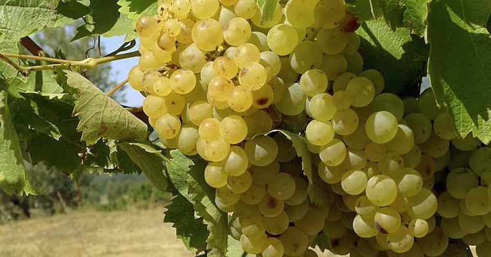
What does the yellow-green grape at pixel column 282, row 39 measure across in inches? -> 0.6
